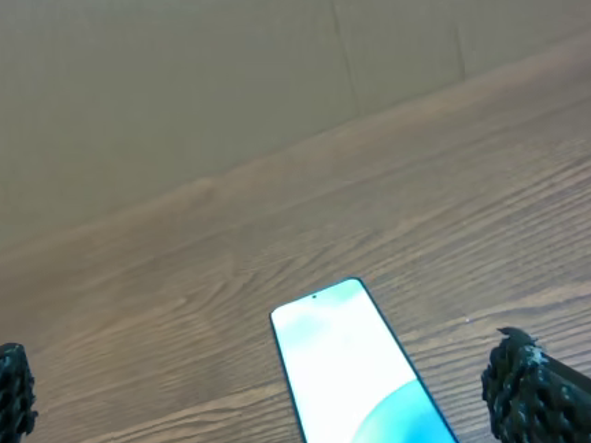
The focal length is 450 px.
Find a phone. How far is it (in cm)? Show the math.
Pixel: (369, 413)
Opposite edges: (299, 422), (408, 358)
Apparent size = √((408 − 299)² + (422 − 358)²) = 126 px
Physical size ≈ 7.5 cm
Distance from the camera = focal length × physical size ÷ apparent size = 450 × 7.5 ÷ 126 = 26.8 cm
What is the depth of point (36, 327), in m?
0.460
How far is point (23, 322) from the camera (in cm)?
47.5
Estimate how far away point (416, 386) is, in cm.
25.0
